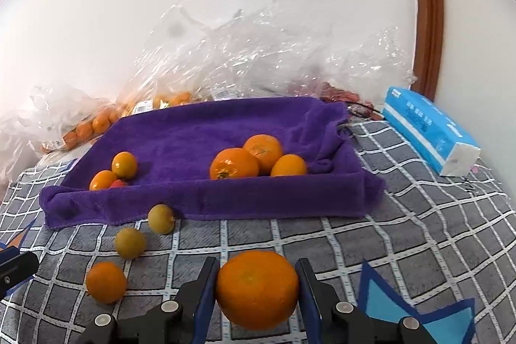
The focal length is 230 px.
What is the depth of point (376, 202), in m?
0.192
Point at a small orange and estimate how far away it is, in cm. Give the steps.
Position in the image: (233, 161)
Endpoints: (211, 164), (256, 161)
Size in pixels = sqrt((256 - 211)**2 + (164 - 161)**2) = 45 px
True size ~ 4.0 cm
Distance from the camera = focal length * true size / size in pixels = 230 * 4.0 / 45 = 20.4 cm
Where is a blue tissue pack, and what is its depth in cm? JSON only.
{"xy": [441, 141], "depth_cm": 20.4}
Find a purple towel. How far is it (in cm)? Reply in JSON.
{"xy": [175, 143], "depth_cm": 29.7}
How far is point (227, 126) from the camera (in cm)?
31.9
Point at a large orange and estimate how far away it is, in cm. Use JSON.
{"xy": [255, 284], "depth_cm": 9.3}
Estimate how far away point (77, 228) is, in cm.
19.2
